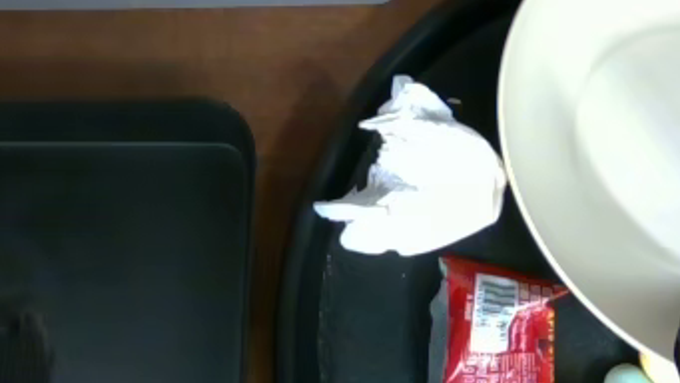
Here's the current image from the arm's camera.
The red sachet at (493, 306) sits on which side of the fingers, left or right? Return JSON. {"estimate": "right"}
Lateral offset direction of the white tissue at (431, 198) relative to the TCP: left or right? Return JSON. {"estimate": "right"}
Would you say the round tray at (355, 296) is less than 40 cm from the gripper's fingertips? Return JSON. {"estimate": true}
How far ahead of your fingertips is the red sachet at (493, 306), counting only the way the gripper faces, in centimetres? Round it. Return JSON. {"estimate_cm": 13}
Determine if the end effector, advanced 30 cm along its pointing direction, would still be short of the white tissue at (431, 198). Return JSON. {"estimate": false}
